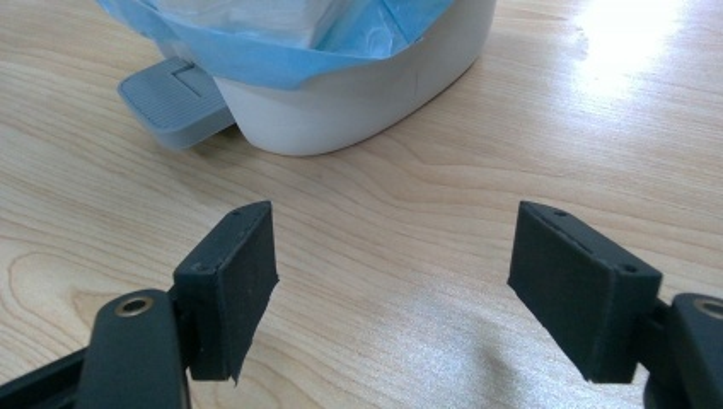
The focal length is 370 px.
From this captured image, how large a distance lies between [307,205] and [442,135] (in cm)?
7.6

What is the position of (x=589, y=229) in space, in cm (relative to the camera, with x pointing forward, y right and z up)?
(8.2, 5.1, -0.5)

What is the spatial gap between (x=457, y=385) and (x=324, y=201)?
0.296 feet

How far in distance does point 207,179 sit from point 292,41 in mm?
92

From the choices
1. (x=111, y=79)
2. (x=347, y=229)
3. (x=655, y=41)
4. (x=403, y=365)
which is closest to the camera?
(x=403, y=365)

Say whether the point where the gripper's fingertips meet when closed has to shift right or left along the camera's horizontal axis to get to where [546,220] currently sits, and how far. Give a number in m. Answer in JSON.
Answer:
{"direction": "right", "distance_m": 0.035}

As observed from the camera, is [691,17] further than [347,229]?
Yes

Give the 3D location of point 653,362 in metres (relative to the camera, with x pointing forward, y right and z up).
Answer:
(0.065, 0.052, -0.028)

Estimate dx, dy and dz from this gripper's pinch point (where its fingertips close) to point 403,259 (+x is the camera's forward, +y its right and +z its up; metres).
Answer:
(0.033, 0.008, -0.013)

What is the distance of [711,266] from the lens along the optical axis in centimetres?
13.2

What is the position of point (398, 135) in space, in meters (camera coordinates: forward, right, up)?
(0.188, 0.019, 0.036)

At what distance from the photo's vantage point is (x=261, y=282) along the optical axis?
90 mm

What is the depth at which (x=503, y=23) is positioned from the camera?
0.247 meters

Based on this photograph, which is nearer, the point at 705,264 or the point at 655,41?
the point at 705,264

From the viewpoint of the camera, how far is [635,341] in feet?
0.224

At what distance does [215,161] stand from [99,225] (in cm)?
6.0

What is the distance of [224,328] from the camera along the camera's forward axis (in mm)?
69

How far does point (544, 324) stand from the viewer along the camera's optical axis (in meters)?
0.087

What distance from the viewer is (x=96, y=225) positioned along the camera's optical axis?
17.1 cm

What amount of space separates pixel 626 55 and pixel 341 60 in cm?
19.0

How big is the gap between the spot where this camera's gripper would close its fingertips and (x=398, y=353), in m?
0.043

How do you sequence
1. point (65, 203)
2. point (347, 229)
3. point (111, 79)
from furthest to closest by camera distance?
1. point (111, 79)
2. point (65, 203)
3. point (347, 229)

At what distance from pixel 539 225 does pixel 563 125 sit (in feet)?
0.395

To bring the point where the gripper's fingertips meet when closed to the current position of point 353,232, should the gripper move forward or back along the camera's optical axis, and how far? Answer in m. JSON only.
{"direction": "forward", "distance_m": 0.043}

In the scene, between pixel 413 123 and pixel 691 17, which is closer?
pixel 413 123

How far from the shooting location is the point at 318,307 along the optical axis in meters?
0.136

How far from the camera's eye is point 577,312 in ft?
0.246
